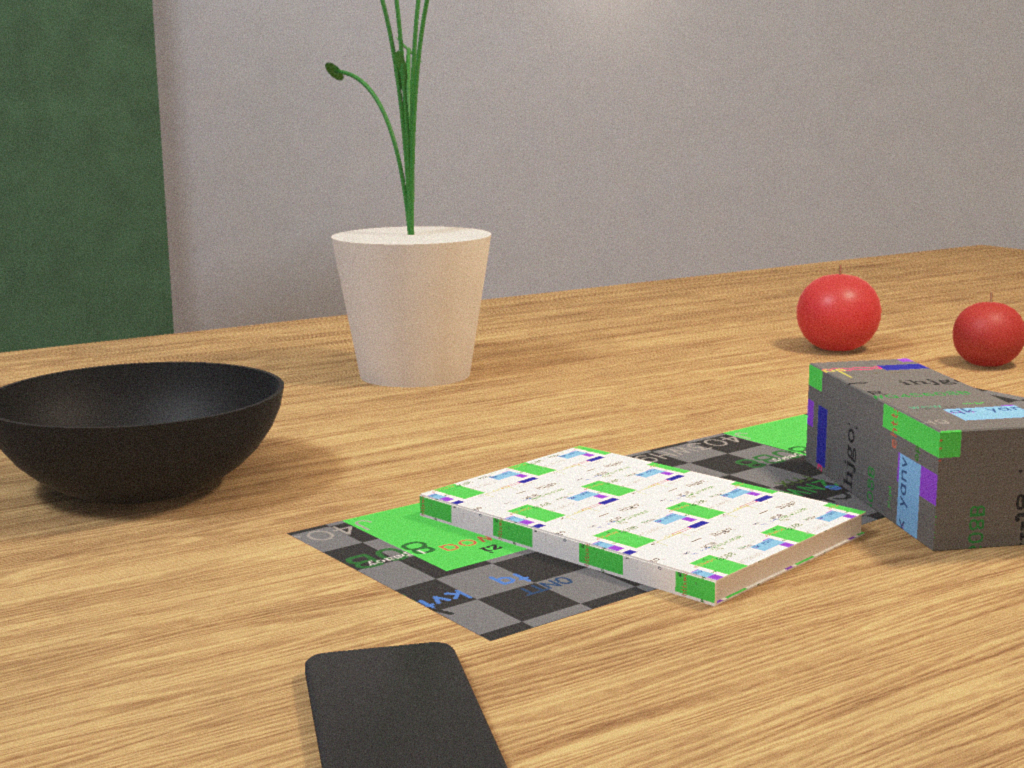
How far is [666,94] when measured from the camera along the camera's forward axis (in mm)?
3635

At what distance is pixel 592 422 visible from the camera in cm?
108.5

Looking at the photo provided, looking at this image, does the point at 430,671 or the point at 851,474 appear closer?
the point at 430,671

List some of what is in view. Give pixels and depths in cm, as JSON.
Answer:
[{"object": "bowl", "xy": [137, 449], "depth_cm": 82.9}]

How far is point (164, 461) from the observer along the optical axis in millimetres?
841

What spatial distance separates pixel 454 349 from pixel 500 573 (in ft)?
1.592

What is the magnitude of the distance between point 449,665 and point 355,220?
10.331ft

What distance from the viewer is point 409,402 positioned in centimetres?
115.9

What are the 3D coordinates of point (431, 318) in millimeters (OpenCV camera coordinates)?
(-71, -57, 1195)

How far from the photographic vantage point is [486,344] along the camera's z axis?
1.409 m

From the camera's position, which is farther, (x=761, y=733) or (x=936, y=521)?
(x=936, y=521)

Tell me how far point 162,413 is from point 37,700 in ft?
1.363

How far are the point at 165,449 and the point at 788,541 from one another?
1.240ft

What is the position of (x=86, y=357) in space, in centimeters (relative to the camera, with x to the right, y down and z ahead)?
(-42.6, -2.7, 136.3)

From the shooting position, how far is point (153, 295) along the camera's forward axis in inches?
92.47

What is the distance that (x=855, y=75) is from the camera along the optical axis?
143.12 inches

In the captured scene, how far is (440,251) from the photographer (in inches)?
46.27

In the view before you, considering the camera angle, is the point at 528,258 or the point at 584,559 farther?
the point at 528,258
